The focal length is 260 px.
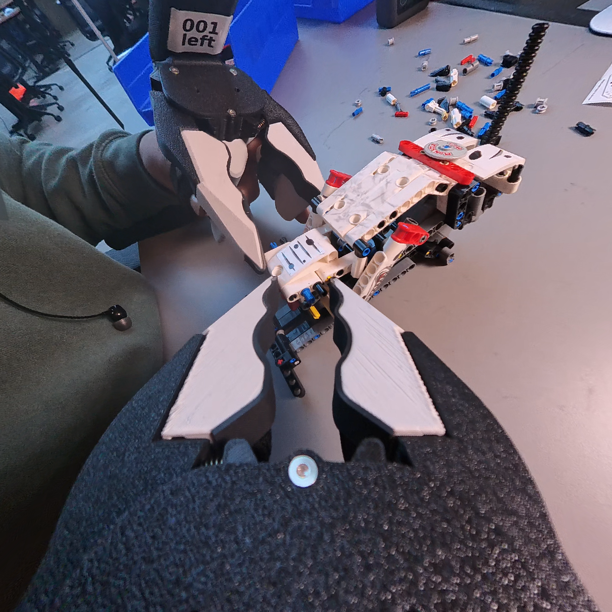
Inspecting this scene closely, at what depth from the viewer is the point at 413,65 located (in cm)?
34.9

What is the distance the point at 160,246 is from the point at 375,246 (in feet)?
0.93

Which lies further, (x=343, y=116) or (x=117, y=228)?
(x=343, y=116)

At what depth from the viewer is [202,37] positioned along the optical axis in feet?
0.56

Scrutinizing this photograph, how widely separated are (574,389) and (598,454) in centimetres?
3.3

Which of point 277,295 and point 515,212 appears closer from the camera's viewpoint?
point 277,295

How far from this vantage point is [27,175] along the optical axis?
0.902 ft

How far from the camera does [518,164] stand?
0.14 metres

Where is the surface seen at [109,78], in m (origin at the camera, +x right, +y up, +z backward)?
(-2.444, 2.833, -3.198)

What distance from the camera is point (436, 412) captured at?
0.07 metres

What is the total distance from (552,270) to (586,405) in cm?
9.0

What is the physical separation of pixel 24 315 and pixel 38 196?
20.3 cm

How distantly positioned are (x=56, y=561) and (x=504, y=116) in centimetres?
24.7

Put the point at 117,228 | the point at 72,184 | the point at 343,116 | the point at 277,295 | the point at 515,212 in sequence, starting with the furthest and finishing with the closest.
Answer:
the point at 343,116
the point at 117,228
the point at 72,184
the point at 515,212
the point at 277,295

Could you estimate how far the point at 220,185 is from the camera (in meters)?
0.16

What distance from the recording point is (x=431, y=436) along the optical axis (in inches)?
2.45

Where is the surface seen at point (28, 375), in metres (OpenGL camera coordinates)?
(-0.164, -0.041, -0.152)

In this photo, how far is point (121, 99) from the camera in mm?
2808

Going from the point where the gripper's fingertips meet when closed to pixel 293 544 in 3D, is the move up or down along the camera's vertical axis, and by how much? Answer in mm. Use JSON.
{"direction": "down", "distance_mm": 54}

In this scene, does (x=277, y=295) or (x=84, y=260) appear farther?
(x=84, y=260)

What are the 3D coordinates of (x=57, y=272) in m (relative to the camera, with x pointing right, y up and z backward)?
(-0.191, 0.026, -0.197)

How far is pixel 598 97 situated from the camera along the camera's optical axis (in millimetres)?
235

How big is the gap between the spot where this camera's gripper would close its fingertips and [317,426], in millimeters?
101

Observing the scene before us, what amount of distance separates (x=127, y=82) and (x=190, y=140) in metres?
0.40

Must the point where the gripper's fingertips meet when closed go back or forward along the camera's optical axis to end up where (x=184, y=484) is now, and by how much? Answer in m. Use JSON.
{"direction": "back", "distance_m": 0.103}

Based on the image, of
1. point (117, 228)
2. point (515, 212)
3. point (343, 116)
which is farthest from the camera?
point (343, 116)

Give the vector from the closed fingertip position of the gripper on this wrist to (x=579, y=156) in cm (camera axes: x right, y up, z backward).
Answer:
(22.9, 11.1, -6.3)
